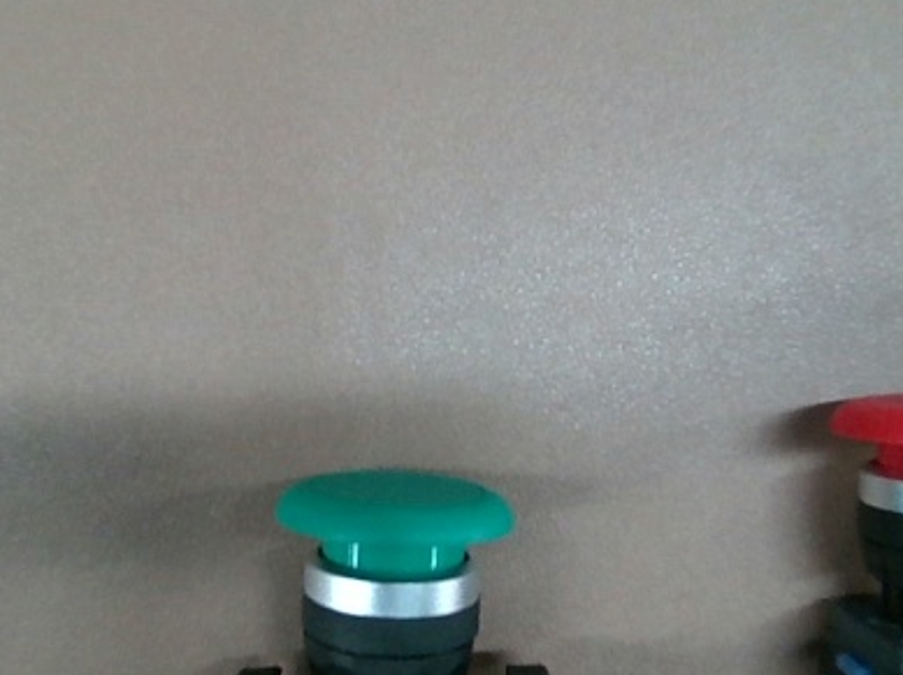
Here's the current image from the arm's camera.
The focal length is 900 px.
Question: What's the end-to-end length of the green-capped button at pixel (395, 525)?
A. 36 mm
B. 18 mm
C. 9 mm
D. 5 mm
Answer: A.

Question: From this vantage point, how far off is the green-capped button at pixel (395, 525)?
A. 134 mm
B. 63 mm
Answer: A.

